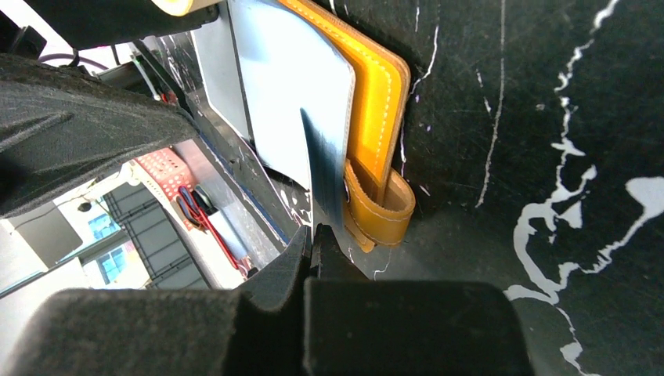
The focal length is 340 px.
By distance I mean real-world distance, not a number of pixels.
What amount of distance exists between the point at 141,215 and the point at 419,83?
2.814 metres

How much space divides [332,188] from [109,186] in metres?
1.519

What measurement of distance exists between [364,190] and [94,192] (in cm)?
153.5

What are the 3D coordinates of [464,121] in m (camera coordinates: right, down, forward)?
(0.032, -0.017, 0.082)

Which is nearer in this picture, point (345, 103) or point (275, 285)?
point (275, 285)

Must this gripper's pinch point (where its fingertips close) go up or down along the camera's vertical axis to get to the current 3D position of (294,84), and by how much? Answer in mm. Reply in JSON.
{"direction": "up", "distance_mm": 57}

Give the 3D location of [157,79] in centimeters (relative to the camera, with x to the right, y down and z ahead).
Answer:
(-22.2, -14.2, 42.7)

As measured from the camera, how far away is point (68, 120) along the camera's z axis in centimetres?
10.2

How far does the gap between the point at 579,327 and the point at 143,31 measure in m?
0.193

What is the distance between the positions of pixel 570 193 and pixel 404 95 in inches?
1.76

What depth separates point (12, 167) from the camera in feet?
0.378

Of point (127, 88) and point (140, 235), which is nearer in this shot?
point (127, 88)

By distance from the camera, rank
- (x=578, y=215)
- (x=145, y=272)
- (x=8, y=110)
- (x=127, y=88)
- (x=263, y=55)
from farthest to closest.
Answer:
(x=145, y=272) → (x=127, y=88) → (x=263, y=55) → (x=8, y=110) → (x=578, y=215)

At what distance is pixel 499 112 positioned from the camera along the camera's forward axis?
7.3cm

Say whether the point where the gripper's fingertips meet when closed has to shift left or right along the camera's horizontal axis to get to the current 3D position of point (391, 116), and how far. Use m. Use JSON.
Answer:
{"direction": "right", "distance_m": 0.024}

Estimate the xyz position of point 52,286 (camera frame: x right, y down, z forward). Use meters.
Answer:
(-2.137, 0.724, 2.563)

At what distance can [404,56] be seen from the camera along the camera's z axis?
0.087 m

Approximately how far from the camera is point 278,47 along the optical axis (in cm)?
12.1

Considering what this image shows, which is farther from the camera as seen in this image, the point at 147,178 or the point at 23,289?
the point at 23,289

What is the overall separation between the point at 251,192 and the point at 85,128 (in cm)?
24.3

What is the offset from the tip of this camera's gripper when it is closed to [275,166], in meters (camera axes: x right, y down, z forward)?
(-0.024, -0.031, 0.038)

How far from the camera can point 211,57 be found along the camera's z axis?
0.603ft

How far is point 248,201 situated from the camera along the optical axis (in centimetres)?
36.6

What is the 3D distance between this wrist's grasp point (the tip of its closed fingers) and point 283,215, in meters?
0.140

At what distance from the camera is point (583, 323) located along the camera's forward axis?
8.4 centimetres

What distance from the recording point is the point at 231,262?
72.0cm

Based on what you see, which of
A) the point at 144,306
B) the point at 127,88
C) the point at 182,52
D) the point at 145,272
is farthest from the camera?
the point at 145,272
